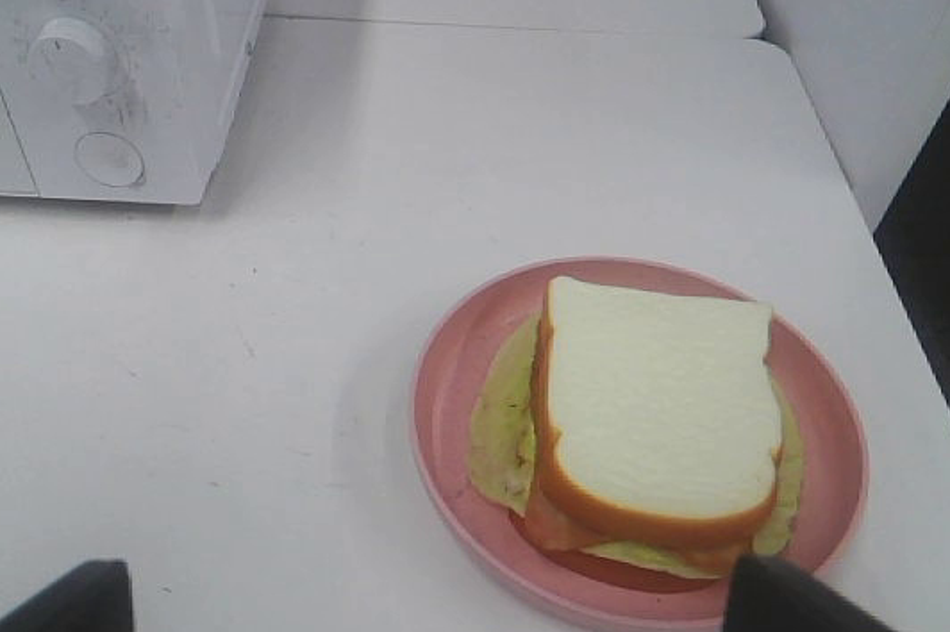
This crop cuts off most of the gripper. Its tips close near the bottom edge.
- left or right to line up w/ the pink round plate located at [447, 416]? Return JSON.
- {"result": "right"}
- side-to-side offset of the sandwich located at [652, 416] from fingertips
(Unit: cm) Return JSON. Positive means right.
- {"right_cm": 10.2}
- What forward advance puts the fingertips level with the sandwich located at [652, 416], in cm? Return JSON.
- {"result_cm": 25.2}
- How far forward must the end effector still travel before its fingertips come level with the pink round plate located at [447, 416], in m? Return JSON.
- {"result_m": 0.299}
